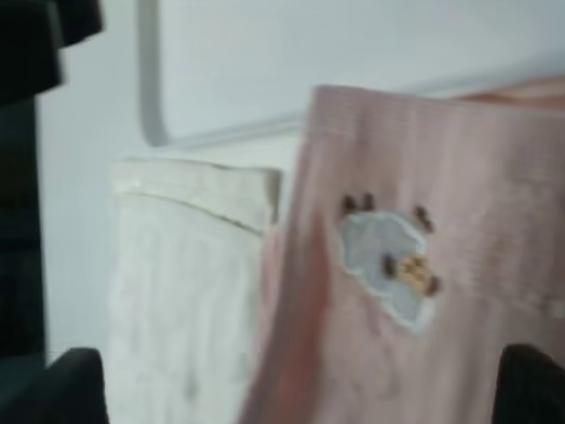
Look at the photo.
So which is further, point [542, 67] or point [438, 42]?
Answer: point [438, 42]
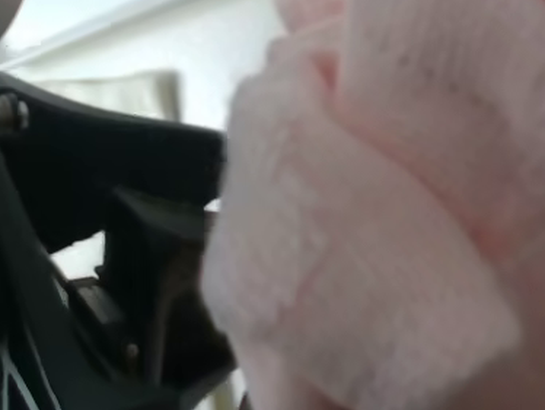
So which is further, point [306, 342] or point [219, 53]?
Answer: point [219, 53]
